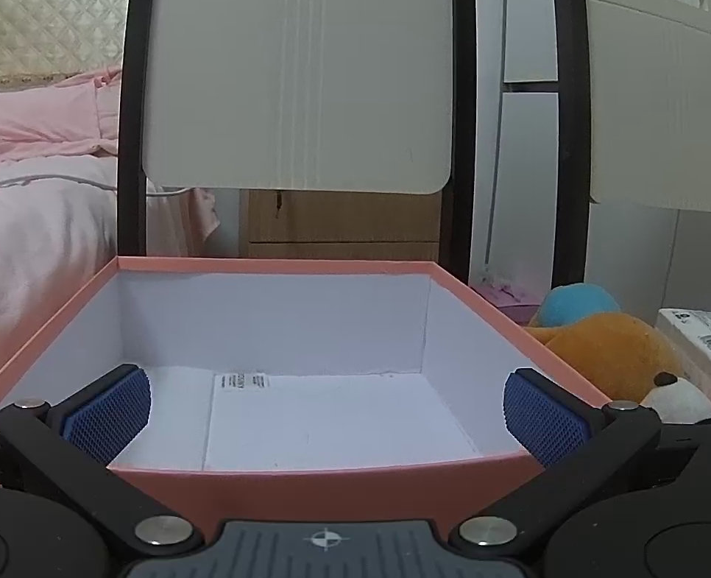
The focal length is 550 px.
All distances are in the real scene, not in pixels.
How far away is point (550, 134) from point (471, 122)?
80.6cm

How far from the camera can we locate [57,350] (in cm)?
30.9

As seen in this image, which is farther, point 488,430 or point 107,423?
point 488,430

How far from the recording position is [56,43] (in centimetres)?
101.3

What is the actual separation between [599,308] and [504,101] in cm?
109.6

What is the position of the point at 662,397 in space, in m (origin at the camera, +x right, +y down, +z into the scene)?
(0.186, 0.069, 0.294)

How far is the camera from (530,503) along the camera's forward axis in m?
0.070

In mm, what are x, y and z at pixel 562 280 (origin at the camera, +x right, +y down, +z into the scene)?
(221, -6, 561)

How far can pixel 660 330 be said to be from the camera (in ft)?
1.534

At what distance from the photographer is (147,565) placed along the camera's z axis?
5.4cm

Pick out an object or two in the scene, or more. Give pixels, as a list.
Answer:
- open salmon box (256, 470)

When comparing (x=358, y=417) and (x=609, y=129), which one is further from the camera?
(x=609, y=129)

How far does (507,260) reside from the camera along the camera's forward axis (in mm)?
1427

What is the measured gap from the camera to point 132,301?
1.559ft

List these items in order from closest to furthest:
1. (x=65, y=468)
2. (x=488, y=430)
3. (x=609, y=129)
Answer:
(x=65, y=468), (x=488, y=430), (x=609, y=129)

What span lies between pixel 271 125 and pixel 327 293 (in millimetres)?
161

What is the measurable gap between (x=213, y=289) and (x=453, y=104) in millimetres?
284

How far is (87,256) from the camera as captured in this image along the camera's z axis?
0.426m
